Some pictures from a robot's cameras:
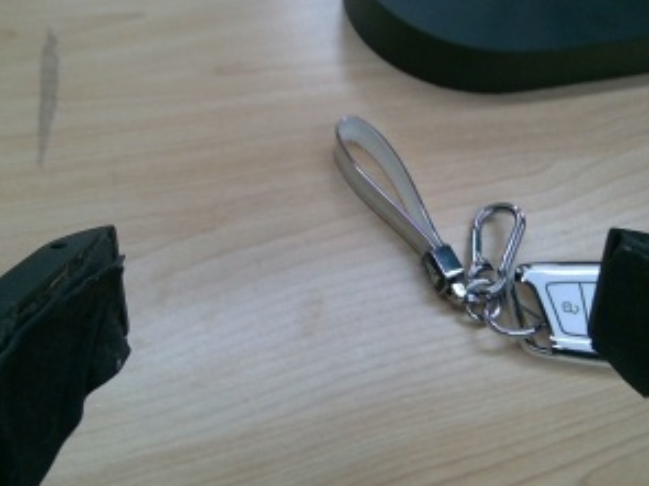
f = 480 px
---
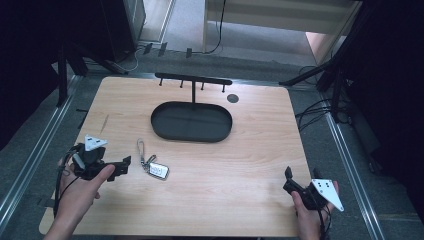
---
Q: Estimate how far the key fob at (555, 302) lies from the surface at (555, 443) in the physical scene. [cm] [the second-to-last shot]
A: Roughly 5.3 centimetres.
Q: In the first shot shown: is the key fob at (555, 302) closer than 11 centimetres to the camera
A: No.
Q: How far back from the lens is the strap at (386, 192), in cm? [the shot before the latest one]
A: Roughly 21.7 centimetres.
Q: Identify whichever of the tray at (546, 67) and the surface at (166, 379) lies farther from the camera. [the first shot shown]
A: The tray at (546, 67).
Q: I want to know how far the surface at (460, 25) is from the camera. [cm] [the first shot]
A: Roughly 27.1 centimetres.
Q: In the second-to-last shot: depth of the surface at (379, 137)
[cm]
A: Roughly 22.6 centimetres.
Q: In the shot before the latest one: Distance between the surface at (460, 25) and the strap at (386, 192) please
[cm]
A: Roughly 12.4 centimetres.
